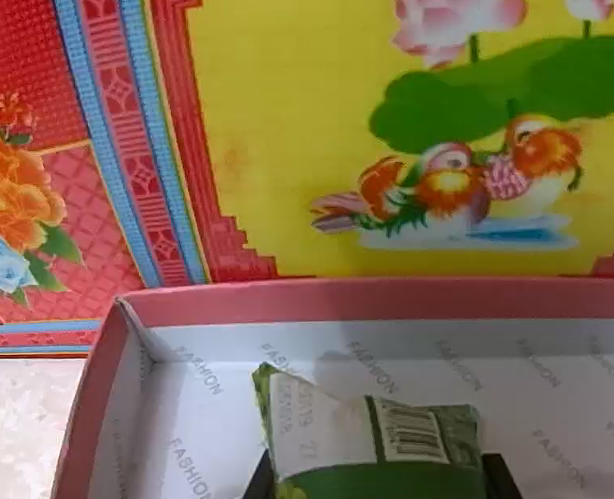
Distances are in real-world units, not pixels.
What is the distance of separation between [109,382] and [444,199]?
0.326 ft

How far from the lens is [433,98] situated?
9.5cm

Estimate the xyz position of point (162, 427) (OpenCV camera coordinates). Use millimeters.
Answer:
(-44, 51, 134)

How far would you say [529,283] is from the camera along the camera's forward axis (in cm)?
12.8

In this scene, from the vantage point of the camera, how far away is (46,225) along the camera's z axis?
11.8 cm

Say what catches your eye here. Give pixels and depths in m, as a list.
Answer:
- pink box (482, 301): 0.133 m
- green packet (374, 487): 0.084 m

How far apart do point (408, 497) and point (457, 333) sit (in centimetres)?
6.7

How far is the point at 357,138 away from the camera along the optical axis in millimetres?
103

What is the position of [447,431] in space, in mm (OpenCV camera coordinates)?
(30, 39, 96)

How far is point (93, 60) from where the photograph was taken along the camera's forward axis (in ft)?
0.292

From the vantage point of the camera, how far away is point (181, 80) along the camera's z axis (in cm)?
9.3

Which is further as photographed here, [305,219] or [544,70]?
[305,219]

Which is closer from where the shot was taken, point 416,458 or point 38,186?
point 416,458

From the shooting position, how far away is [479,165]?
0.348ft

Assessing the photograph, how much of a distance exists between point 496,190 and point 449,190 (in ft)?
0.038

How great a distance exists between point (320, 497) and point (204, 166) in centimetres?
7.4

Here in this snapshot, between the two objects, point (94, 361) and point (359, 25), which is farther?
point (94, 361)

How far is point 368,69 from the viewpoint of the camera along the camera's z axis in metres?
0.092
